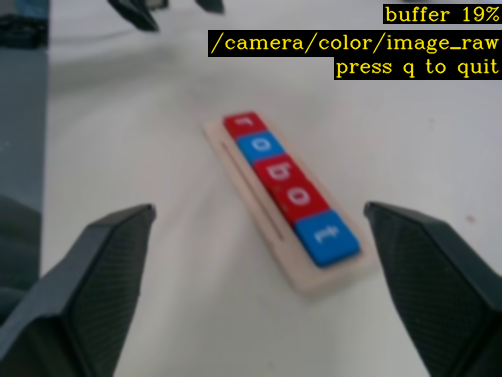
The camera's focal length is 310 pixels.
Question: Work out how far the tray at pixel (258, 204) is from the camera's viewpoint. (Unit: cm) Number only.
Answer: 21.2

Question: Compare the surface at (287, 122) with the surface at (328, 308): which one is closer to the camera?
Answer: surface at (328, 308)

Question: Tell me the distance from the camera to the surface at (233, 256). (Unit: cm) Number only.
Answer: 19.5

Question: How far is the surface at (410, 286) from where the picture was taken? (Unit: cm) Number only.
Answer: 7.7

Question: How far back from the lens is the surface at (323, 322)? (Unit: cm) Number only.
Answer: 16.8

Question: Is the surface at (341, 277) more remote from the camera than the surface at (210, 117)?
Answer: no

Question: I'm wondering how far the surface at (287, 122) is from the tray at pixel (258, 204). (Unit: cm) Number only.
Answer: 10.0

